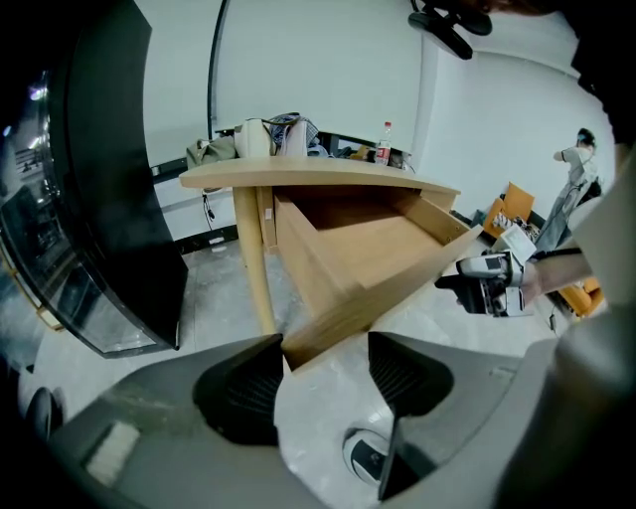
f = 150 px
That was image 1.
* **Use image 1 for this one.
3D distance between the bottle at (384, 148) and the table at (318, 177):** 71.8 cm
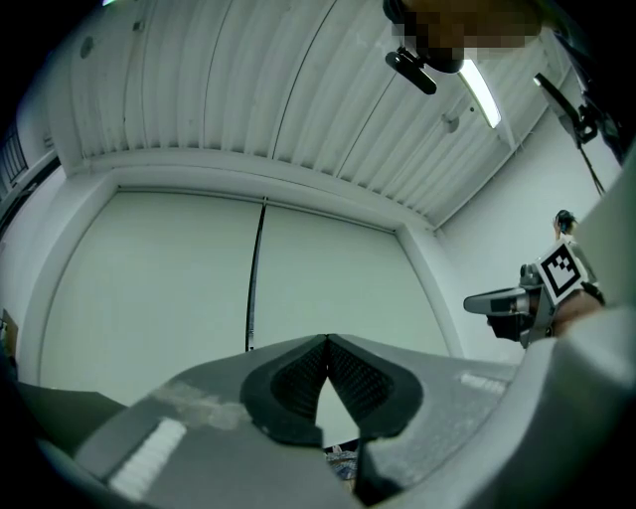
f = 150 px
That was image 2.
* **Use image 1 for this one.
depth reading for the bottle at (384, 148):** 61.4 cm
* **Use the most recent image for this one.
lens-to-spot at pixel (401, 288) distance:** 138.5 cm
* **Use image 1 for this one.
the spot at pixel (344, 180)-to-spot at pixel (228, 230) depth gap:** 59.2 cm
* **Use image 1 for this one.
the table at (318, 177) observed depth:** 15.3 cm
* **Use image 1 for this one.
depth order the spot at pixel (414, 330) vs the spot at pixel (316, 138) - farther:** the spot at pixel (316, 138)
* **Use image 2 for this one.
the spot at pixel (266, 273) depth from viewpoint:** 100.1 cm
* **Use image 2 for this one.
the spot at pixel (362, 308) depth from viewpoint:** 110.6 cm
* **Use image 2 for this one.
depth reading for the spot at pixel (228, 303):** 77.6 cm
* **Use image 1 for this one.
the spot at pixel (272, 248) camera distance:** 22.6 cm
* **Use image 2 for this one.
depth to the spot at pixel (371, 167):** 153.5 cm
